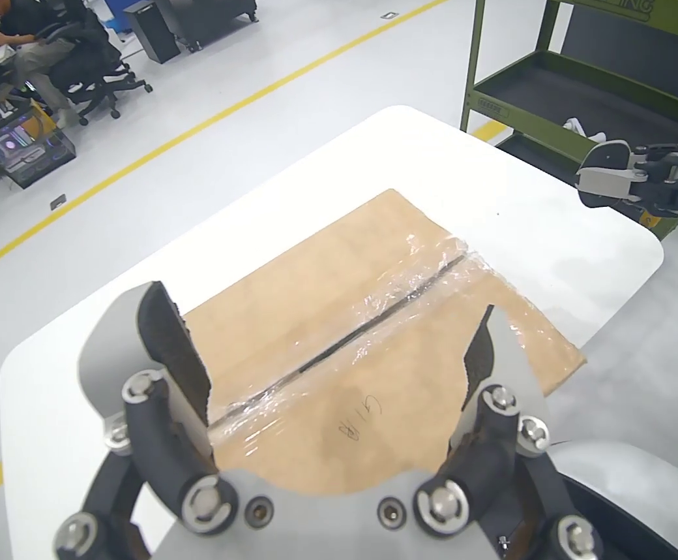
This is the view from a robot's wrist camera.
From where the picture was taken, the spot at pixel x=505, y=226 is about 49.9 centimetres away.
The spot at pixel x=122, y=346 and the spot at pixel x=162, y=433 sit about 3.2 centimetres from each other.
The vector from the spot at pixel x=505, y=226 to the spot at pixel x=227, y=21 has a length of 378.4 centimetres.
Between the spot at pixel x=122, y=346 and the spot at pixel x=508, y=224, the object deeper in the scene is the spot at pixel x=508, y=224.
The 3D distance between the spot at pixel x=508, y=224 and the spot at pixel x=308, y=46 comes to 280.2 centimetres.
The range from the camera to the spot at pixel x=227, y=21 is 301.0 centimetres.
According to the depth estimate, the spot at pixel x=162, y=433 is 7.1 centimetres from the camera.
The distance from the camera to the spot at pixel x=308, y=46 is 255.9 centimetres.
